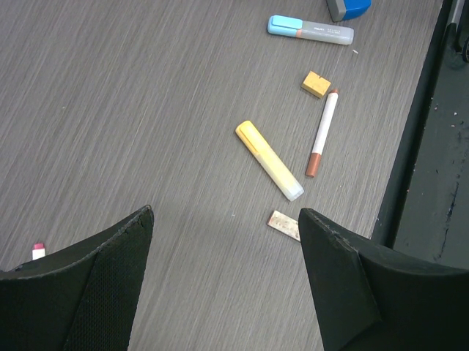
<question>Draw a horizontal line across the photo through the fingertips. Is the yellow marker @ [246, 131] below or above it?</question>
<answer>above</answer>
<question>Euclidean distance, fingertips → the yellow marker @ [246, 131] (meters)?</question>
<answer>0.231</answer>
